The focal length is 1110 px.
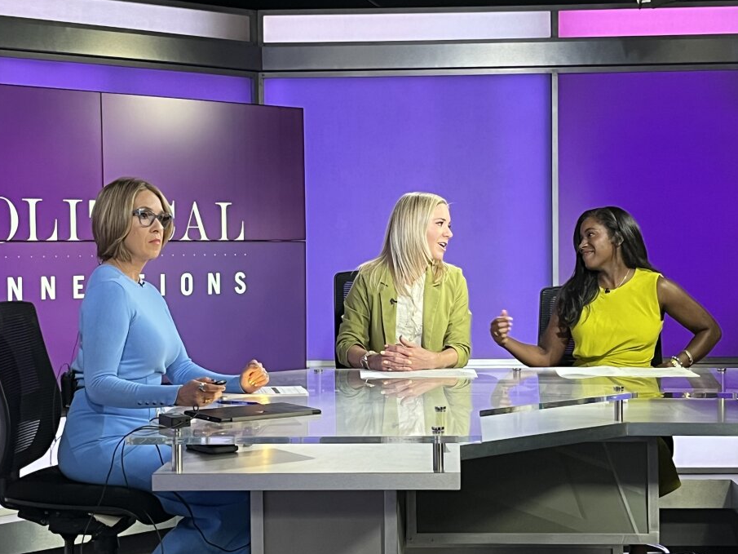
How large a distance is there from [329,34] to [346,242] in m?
0.98

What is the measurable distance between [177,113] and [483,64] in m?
1.45

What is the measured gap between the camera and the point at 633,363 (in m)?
3.85

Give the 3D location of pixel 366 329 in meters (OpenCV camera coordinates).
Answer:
(-0.01, 0.19, 4.05)

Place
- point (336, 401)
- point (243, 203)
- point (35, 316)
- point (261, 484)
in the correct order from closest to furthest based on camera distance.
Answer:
point (261, 484)
point (336, 401)
point (35, 316)
point (243, 203)

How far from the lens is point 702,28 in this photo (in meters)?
5.18

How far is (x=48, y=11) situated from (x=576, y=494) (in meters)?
2.99

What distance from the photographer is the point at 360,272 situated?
4122 millimetres

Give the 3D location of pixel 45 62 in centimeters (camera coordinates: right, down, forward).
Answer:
(-135, -89, 467)

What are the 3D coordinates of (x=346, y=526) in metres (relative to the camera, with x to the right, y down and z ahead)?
(-0.05, 0.53, 2.36)

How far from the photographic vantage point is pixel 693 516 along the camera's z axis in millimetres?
5043

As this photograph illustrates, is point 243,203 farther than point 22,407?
Yes

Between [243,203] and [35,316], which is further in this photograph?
[243,203]

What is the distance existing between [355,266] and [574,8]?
1.59m

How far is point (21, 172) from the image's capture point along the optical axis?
4363 millimetres

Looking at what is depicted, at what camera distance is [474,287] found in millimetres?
5349

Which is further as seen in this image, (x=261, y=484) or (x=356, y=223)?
(x=356, y=223)

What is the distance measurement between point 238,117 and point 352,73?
653 millimetres

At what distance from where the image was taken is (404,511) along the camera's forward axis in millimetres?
3071

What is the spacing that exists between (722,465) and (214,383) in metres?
3.12

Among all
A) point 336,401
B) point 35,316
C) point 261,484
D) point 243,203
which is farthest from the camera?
point 243,203

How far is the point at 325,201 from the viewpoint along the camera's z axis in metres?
5.38

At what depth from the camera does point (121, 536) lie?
4.61 m
